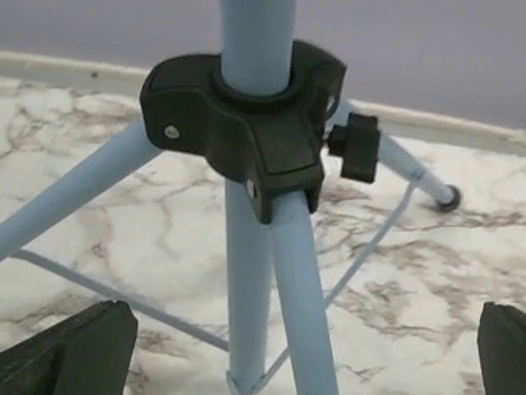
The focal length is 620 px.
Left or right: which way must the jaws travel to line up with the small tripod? left
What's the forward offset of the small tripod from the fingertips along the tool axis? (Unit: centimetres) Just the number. 5.4
